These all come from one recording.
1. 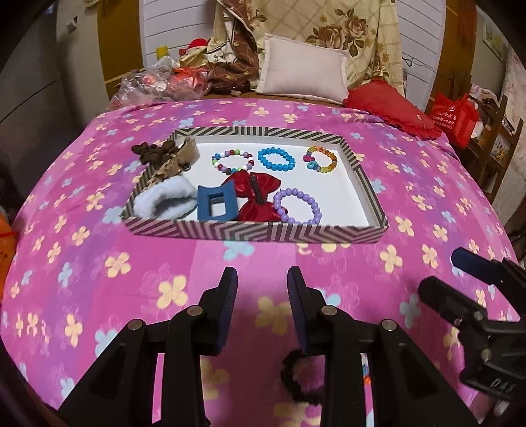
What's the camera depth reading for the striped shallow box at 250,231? 215 mm
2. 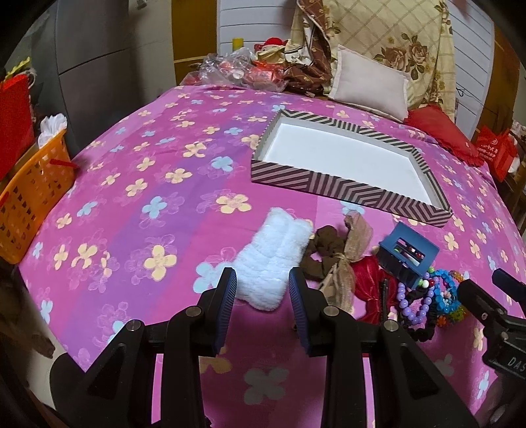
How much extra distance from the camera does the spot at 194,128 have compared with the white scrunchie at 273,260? 262 mm
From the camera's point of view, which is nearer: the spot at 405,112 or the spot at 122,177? The spot at 122,177
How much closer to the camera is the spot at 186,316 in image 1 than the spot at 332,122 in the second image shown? 313 mm
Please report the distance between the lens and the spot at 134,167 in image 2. 308 mm
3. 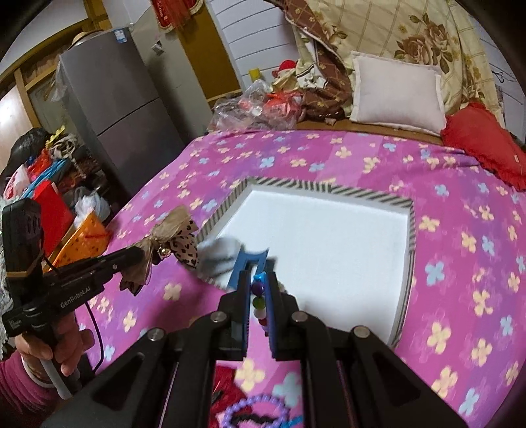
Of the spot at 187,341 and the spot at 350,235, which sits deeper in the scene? The spot at 350,235
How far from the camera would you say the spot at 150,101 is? 1067 mm
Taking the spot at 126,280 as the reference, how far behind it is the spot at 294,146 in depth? 352 mm
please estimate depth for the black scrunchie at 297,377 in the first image 141 mm
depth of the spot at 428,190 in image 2 292 mm
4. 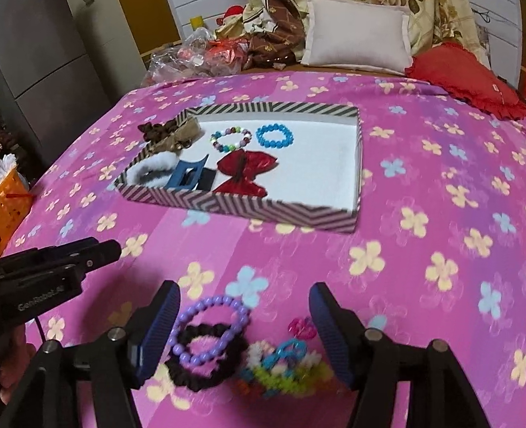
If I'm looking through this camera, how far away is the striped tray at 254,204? 246 mm
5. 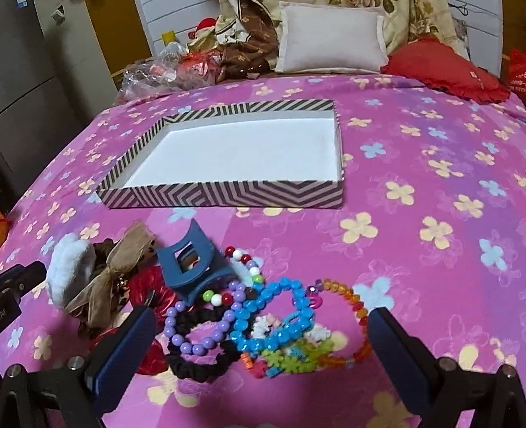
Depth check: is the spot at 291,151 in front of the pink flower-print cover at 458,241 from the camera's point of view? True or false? False
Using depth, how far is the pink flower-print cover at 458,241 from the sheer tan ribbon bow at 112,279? 338 mm
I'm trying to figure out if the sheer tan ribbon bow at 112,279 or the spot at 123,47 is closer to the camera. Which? The sheer tan ribbon bow at 112,279
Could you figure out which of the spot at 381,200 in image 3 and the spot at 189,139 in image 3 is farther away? The spot at 189,139 in image 3
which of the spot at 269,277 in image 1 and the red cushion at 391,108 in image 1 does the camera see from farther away The red cushion at 391,108 in image 1
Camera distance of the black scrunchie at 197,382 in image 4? 149 mm
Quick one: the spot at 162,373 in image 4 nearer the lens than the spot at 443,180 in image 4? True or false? True
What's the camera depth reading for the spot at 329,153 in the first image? 355 mm
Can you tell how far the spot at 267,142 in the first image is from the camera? 367 mm
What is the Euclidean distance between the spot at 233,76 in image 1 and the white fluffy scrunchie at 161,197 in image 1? 719 mm
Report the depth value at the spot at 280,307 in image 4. 198 mm
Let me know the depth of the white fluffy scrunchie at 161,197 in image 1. 211 mm
